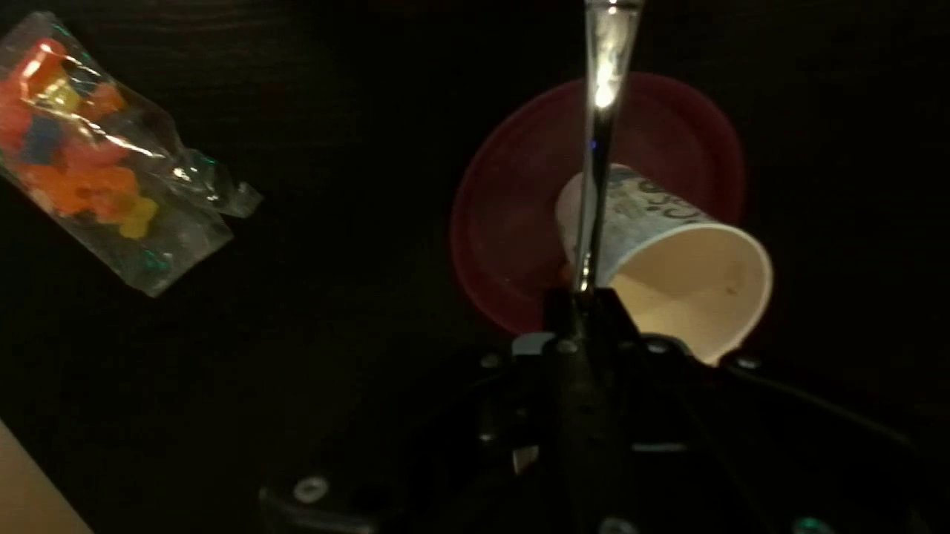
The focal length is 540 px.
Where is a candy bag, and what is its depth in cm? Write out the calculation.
Location: (97, 149)
Opposite edges: (49, 215), (149, 101)
Span in pixels = √((149 - 49)² + (215 - 101)²) = 152 px
Real span ≈ 8.3 cm
Depth = focal length × real span / span in pixels = 540 × 8.3 / 152 = 29.5 cm
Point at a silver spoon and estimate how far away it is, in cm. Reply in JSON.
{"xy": [603, 97], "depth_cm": 16.1}
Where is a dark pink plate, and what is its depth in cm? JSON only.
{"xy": [494, 245], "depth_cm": 34.6}
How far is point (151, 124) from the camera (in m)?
0.281
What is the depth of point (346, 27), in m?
0.276
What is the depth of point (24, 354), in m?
0.341
